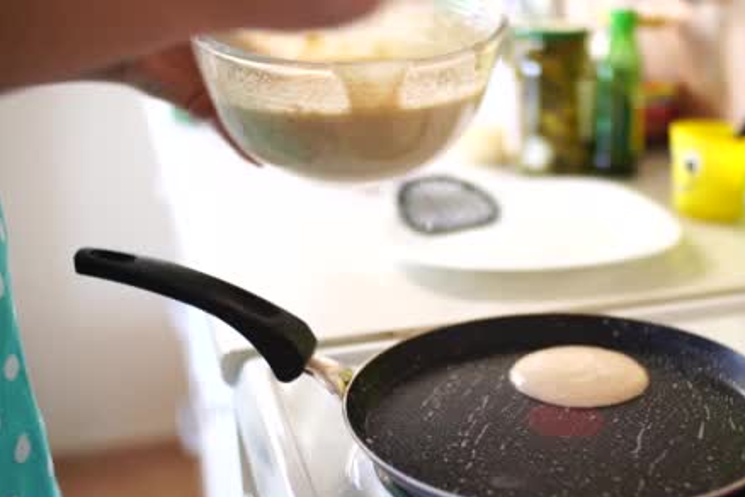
Prompt: The white plate at 545,228 — real length in cm?
Response: 26 centimeters

Prompt: The jar lid or the glass jar bigger?
Response: The glass jar

Prompt: Compute the depth of the glass jar in camera coordinates. [cm]
Response: 154 centimeters

Prompt: What length does the green glass bottle have in cm?
Response: 16 centimeters

Prompt: The jar lid is how far from the camera in cm?
Response: 152 centimeters

